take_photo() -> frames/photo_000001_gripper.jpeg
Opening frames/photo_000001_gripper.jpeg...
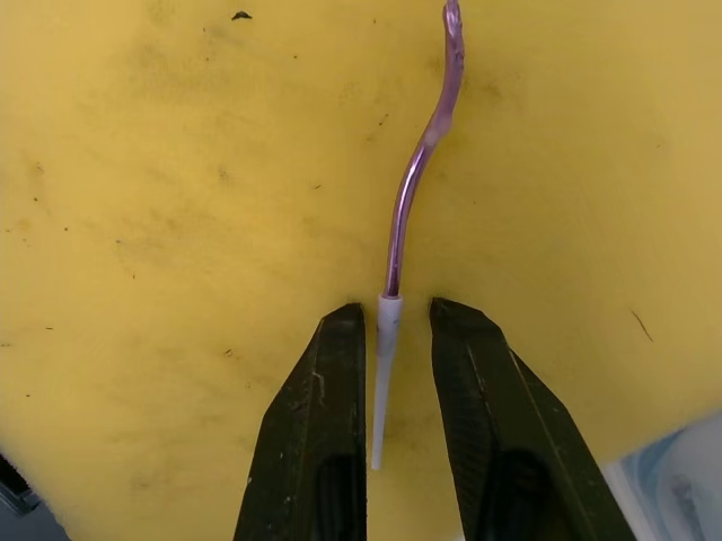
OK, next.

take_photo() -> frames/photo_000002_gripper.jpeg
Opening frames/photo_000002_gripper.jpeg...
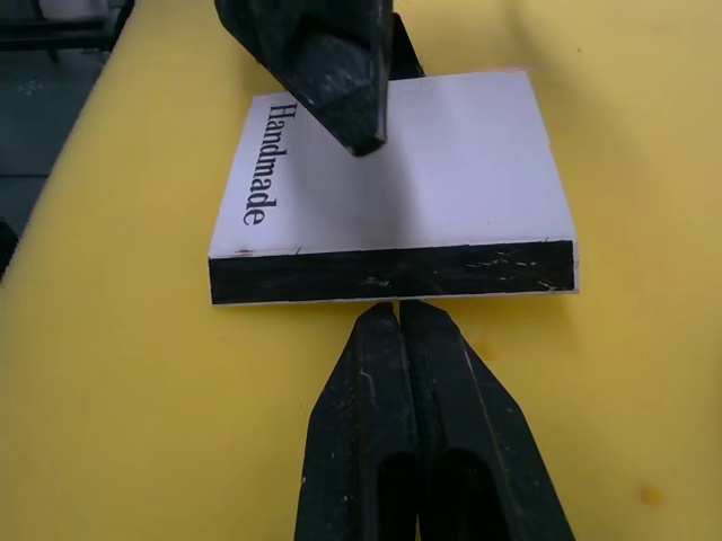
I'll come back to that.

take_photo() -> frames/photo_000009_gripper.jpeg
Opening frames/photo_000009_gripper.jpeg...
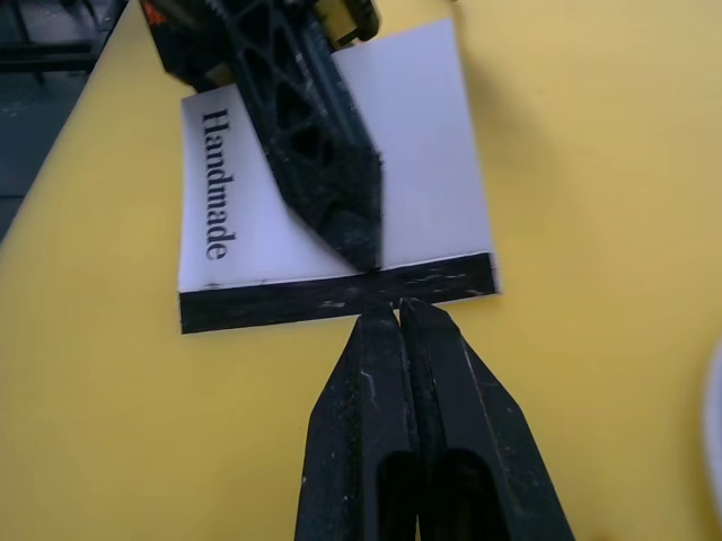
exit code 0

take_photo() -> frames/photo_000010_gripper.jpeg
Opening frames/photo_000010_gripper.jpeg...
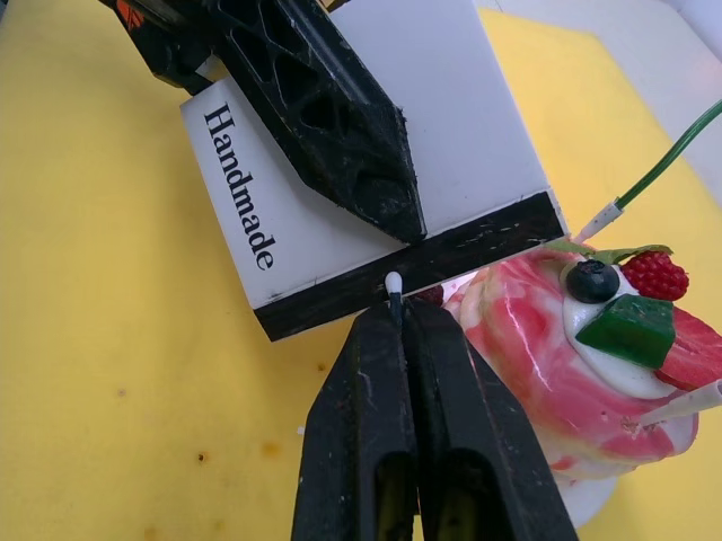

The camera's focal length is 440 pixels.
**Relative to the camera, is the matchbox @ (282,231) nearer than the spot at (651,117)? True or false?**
true

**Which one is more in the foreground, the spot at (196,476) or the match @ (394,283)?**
the match @ (394,283)

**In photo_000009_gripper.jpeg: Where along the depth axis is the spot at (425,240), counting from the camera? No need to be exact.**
11 centimetres

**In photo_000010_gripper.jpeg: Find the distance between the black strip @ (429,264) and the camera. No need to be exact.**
12 centimetres

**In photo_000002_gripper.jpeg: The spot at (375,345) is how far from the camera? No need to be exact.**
8 centimetres

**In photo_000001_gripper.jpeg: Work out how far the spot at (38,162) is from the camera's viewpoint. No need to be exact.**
8 centimetres

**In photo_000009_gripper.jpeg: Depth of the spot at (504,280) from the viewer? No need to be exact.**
11 centimetres

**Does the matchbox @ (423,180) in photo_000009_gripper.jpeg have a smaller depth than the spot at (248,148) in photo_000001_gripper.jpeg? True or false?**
false

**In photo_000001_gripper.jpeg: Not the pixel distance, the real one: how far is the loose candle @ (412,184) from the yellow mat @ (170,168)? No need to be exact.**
5 centimetres

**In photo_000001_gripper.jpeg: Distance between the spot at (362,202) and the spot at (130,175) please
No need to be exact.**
5 centimetres

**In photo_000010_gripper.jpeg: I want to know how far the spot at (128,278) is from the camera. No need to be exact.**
17 centimetres

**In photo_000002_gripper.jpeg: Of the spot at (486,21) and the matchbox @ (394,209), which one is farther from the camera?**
the spot at (486,21)

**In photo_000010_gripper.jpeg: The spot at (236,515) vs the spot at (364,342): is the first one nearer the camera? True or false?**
false

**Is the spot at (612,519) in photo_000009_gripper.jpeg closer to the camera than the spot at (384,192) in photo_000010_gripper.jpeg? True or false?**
true

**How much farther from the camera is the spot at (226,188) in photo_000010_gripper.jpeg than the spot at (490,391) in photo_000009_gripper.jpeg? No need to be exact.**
6 centimetres

